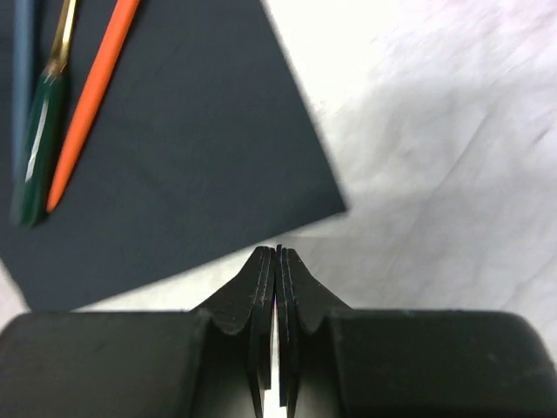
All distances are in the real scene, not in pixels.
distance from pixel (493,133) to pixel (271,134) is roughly 8.7 cm
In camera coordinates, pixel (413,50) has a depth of 12.7 cm.
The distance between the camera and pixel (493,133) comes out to 12.9 cm.
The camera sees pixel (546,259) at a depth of 13.9 cm.
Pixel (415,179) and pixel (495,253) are 4.6 cm apart.
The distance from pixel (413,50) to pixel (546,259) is 10.0 cm.
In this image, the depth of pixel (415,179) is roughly 14.0 cm.
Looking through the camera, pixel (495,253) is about 14.2 cm away.
